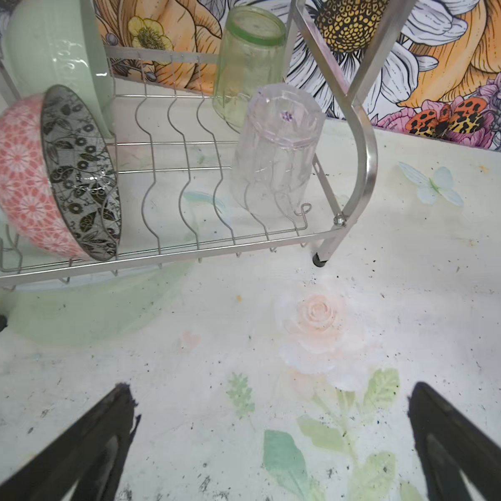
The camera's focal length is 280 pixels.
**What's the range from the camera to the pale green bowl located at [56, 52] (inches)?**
8.3 inches.

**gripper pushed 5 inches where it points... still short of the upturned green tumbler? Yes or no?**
Yes.

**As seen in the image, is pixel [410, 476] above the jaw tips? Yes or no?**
No.

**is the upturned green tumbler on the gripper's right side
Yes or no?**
No.

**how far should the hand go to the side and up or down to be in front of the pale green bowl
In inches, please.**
6.3 inches left / 4.4 inches up.

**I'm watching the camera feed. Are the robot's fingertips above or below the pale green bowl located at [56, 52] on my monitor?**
Below.

